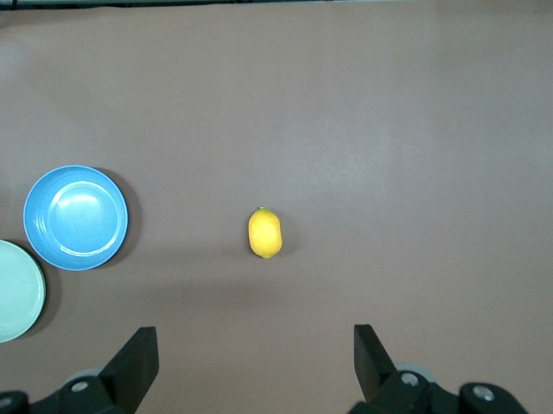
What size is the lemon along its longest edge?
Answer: 8.8 cm
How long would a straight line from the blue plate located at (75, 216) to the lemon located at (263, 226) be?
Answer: 37.4 cm
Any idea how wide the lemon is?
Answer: 5.5 cm
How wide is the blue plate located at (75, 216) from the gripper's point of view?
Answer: 19.7 cm
